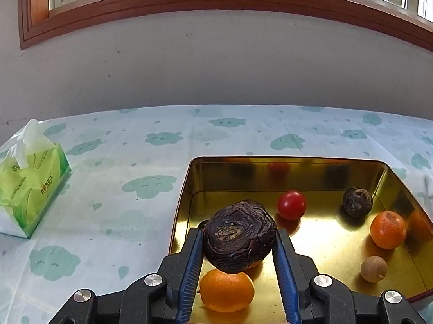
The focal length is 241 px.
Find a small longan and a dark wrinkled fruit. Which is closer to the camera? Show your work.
Small longan: pixel (374, 268), depth ≈ 17.1 cm
Dark wrinkled fruit: pixel (240, 238), depth ≈ 10.7 cm
Depths: 10.7 < 17.1
Closer: dark wrinkled fruit
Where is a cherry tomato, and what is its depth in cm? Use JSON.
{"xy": [291, 204], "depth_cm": 23.4}
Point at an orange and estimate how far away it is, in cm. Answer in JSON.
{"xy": [387, 229], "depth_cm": 19.9}
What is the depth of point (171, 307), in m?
0.070
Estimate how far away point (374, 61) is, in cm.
55.8
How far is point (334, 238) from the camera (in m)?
0.227
